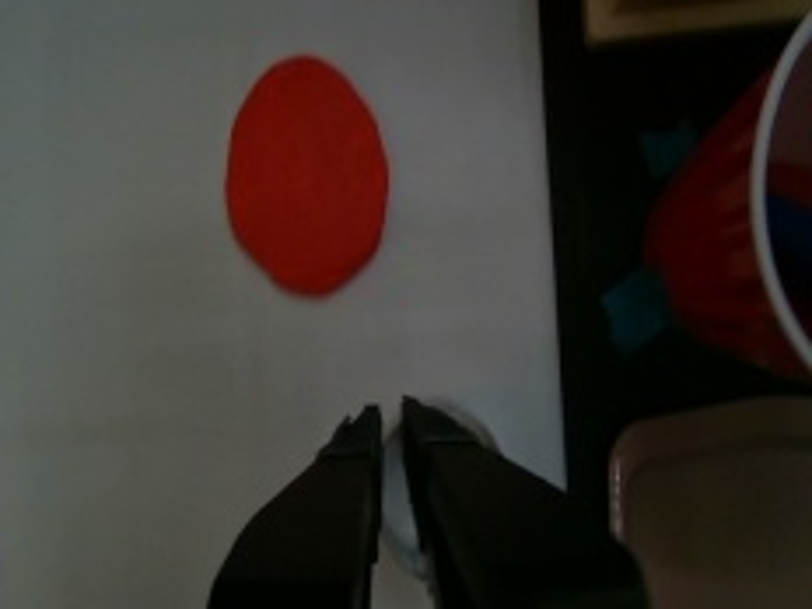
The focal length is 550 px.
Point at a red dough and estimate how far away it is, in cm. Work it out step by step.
Pixel: (306, 169)
Edge pixels: (229, 175), (386, 175)
Apparent span = 386 - 229 = 157 px
Actual span: about 7.4 cm
Depth = focal length * actual span / apparent span = 550 * 7.4 / 157 = 25.9 cm
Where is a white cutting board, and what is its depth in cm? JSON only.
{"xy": [152, 390], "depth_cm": 25.7}
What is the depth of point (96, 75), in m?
0.266
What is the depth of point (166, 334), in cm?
25.8
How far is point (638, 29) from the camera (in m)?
0.239
